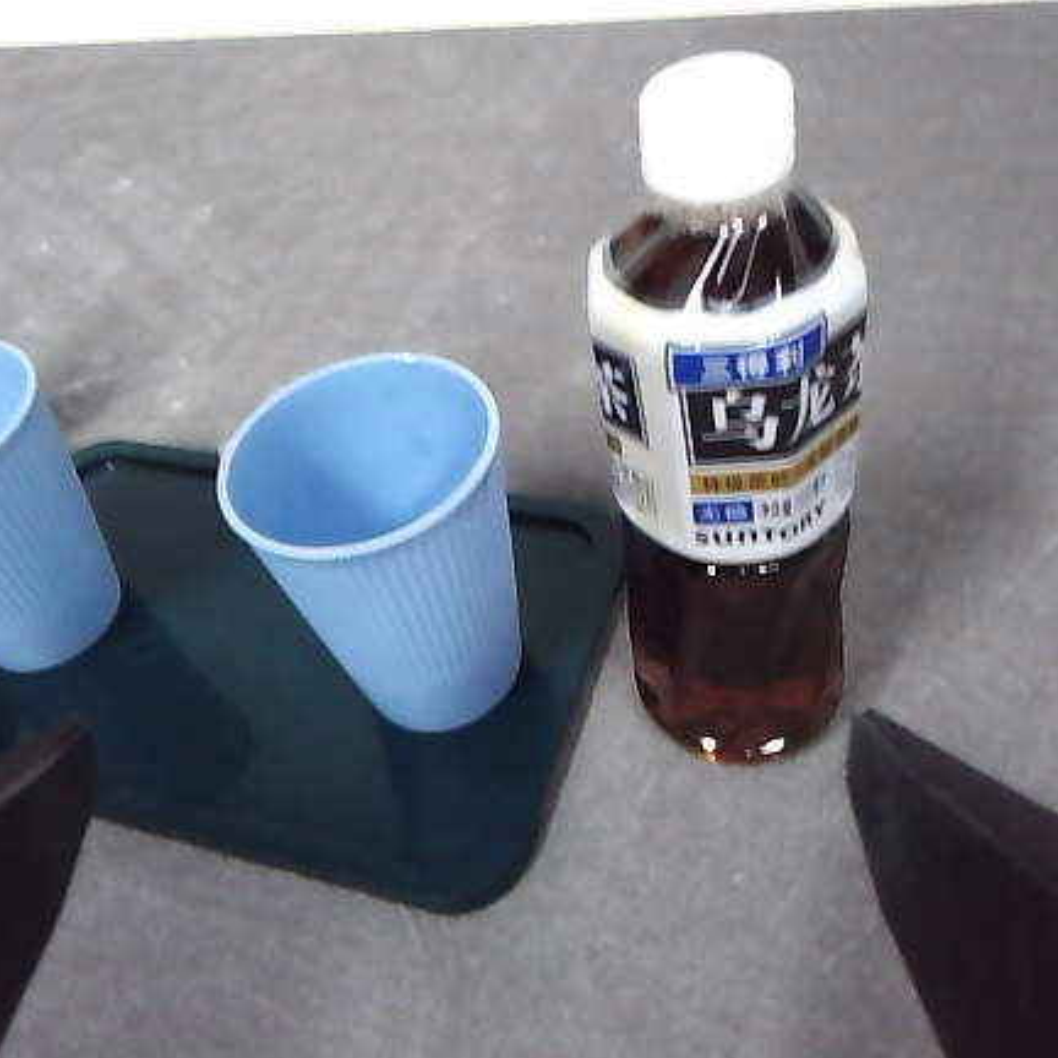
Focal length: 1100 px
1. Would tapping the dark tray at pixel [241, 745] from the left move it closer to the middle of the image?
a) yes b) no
a
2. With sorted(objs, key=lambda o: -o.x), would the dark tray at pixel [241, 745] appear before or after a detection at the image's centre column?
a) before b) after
b
